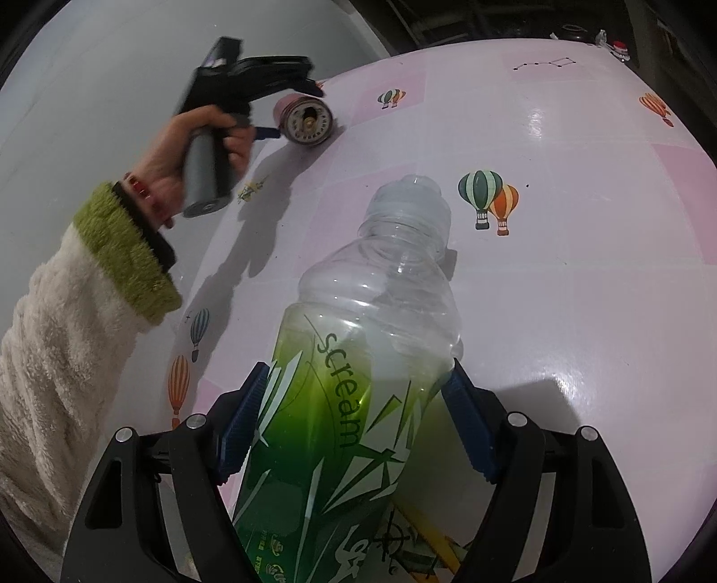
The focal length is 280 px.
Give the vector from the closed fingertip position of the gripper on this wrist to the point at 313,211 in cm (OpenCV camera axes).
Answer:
(-3.8, -11.2, 10.7)

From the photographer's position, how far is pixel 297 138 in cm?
27.7

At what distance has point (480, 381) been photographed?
0.111m

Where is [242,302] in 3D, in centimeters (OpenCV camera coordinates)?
(-10.5, 0.5, 24.2)

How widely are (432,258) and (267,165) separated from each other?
353 mm

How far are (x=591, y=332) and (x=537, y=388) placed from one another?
3.6 centimetres

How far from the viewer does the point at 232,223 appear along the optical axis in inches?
13.31

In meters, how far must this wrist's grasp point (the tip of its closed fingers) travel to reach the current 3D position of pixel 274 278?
0.130

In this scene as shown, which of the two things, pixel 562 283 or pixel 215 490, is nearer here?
pixel 215 490

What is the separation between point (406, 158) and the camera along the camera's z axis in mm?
201

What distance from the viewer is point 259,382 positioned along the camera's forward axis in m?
0.096

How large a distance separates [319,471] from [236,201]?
394 millimetres

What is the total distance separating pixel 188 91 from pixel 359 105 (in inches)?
8.53

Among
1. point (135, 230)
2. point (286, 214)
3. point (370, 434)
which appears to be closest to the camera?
point (370, 434)

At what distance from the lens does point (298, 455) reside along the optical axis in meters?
0.071

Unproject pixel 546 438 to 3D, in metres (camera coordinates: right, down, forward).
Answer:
(0.062, 0.046, 0.065)

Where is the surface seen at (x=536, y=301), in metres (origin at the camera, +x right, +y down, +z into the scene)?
(0.085, 0.002, 0.110)

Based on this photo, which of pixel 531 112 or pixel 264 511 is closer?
pixel 264 511

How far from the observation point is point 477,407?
8.0 centimetres

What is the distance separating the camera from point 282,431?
0.247 feet

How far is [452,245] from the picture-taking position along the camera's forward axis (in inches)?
5.81

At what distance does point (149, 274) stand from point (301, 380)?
159mm

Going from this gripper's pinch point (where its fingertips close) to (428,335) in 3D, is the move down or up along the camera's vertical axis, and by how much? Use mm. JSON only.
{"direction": "up", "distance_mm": 23}

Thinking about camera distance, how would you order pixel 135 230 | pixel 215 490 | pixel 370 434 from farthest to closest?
1. pixel 135 230
2. pixel 370 434
3. pixel 215 490

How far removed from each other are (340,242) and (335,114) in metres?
0.244

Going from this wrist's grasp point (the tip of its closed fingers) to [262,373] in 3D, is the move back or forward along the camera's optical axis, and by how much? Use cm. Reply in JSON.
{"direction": "back", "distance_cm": 2.9}

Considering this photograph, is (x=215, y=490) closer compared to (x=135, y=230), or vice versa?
(x=215, y=490)
